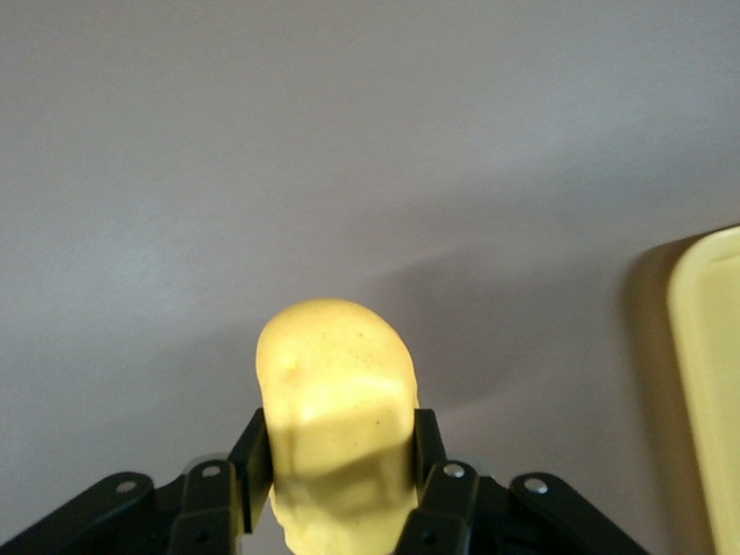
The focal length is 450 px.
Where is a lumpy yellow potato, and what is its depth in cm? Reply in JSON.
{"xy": [335, 416], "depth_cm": 13.6}
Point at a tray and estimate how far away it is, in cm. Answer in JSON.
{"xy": [708, 382], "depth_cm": 27.9}
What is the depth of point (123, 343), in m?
0.271
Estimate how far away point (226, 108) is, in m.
0.262
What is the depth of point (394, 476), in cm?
13.9
